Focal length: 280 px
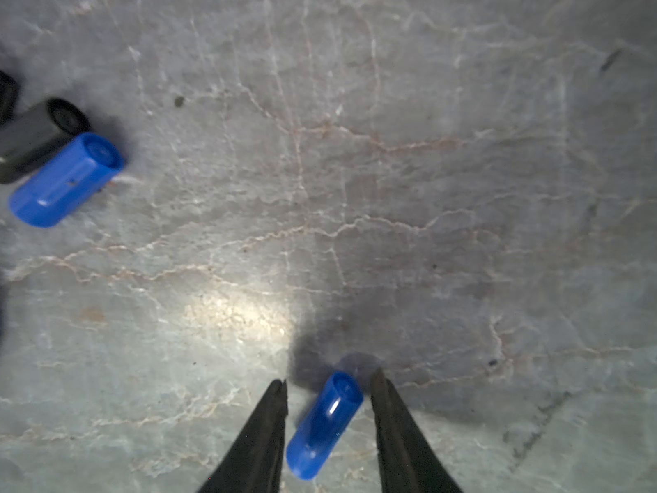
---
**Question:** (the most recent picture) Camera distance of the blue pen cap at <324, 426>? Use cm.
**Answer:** Maybe 9.5 cm.

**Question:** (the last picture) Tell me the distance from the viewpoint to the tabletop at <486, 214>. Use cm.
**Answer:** 8.2 cm, roughly.

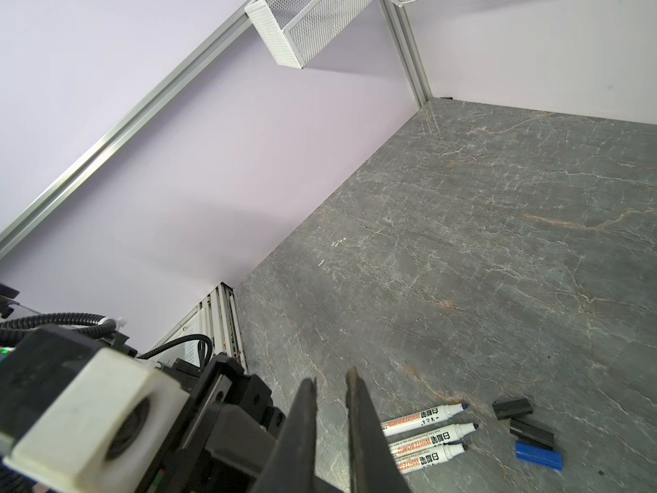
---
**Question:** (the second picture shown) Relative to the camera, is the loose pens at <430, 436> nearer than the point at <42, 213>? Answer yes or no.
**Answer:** yes

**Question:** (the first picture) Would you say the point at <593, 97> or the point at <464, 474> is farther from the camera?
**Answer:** The point at <464, 474> is farther.

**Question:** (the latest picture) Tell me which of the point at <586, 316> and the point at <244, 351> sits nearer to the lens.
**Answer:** The point at <586, 316> is nearer.

